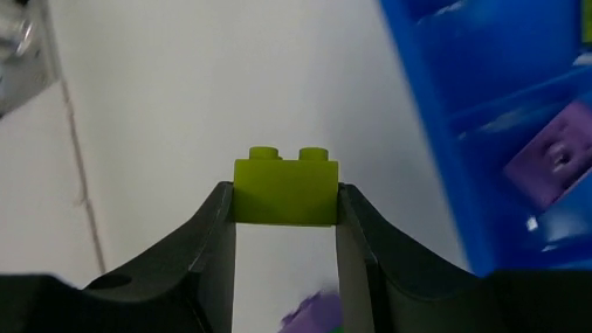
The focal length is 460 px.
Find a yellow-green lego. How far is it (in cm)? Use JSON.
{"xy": [276, 191], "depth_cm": 13.8}
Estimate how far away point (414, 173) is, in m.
0.300
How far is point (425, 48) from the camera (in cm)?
30.3
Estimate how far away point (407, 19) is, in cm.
23.3
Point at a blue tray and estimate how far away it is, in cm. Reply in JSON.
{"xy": [487, 22], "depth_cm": 29.0}
